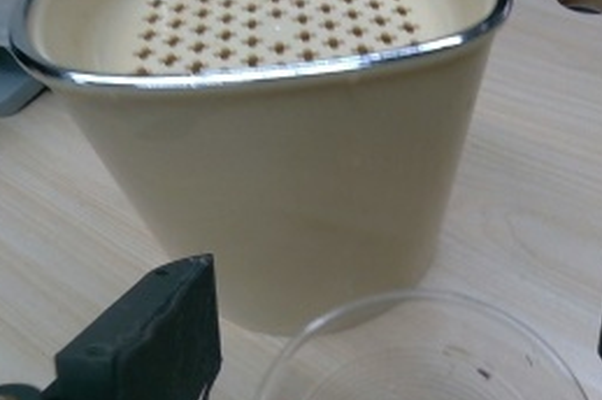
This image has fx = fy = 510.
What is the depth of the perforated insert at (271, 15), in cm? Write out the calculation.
True size ≈ 10.3 cm
Opposite edges: (142, 27), (415, 2)
Apparent size = sqrt((415 - 142)^2 + (27 - 2)^2) = 274 px
Depth = focal length * true size / apparent size = 510 * 10.3 / 274 = 19.2 cm
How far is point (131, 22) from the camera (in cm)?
18.6
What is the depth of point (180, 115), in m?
0.122
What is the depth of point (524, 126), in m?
0.306
